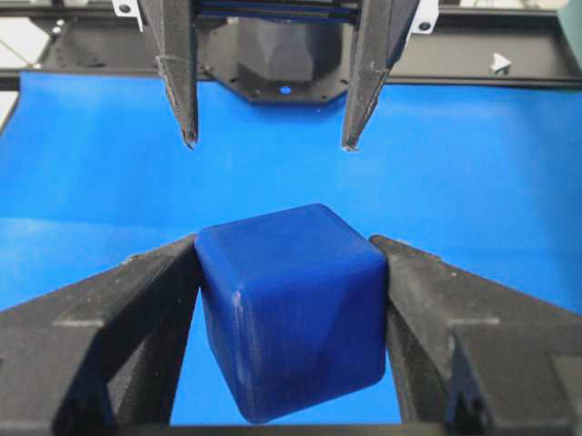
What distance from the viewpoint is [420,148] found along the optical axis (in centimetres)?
62.5

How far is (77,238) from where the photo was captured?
539 mm

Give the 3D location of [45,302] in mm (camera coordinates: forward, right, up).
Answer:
(100, -41, -13)

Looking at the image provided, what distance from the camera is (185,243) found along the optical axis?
0.144 m

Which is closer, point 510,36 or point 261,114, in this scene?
point 261,114

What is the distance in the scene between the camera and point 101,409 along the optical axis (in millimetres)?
95

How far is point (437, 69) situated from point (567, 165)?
0.197 m

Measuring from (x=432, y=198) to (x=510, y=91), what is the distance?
203 millimetres

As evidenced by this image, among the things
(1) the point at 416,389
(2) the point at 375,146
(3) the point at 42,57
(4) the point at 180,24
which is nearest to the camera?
(1) the point at 416,389

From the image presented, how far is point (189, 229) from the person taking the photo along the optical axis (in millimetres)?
550

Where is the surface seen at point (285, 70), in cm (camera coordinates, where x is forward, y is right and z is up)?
(66.7, -0.2, 17.6)

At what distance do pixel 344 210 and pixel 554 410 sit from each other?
1.627ft

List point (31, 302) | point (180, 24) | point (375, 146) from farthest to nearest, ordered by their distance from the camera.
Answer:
point (375, 146) → point (180, 24) → point (31, 302)

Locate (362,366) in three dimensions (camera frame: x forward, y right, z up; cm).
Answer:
(14.4, 1.8, -3.4)

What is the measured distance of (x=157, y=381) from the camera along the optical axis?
122mm

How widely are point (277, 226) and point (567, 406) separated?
8.6cm

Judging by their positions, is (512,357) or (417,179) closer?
(512,357)

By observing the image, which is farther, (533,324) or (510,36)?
(510,36)

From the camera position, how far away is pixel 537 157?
2.026 feet

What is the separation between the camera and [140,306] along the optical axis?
0.106 metres

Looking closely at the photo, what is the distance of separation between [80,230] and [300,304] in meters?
0.459

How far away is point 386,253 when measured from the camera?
0.139m

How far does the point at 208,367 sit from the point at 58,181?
0.854 ft
